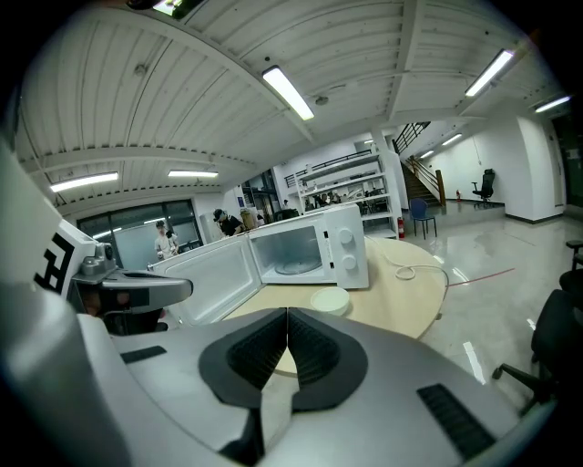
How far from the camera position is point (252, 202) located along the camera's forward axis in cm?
521.3

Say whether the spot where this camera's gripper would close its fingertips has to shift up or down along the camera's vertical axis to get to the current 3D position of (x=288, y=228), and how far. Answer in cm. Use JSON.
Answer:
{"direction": "up", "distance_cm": 9.3}

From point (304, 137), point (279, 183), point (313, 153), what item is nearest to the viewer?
point (304, 137)

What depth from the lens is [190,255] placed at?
371 mm

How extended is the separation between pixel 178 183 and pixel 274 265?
4.503m

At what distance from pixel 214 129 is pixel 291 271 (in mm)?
2764

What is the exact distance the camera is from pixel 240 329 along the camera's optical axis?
6.8 cm

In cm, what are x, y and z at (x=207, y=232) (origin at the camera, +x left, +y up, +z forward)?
(261.5, 26.6, 405.1)

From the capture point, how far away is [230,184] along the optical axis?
4485mm

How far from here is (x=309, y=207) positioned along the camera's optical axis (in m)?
3.516

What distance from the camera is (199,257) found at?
395mm

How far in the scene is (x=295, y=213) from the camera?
1.613m

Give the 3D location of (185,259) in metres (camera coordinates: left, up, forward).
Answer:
(0.310, -0.057, 0.356)

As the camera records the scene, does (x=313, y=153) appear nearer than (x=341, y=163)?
No

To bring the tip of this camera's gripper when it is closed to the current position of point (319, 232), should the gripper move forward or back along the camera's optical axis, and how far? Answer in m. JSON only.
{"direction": "forward", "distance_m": 0.315}

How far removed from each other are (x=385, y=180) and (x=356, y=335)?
11.567 ft

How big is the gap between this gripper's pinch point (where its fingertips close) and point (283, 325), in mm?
16

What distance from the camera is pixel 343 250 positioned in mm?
369

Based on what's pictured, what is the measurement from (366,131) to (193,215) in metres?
5.622

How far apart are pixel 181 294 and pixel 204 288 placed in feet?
1.026

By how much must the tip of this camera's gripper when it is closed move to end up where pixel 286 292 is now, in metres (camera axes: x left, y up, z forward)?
(0.002, -0.145, 0.402)

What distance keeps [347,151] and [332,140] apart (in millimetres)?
1893

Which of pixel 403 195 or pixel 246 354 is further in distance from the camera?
pixel 403 195

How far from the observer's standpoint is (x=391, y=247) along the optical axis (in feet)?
1.995

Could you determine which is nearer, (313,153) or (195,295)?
(195,295)

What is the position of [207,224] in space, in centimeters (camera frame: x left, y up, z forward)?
(254.5, 48.7, 393.2)

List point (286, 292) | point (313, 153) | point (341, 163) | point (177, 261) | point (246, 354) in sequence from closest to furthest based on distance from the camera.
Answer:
point (246, 354) → point (177, 261) → point (286, 292) → point (341, 163) → point (313, 153)
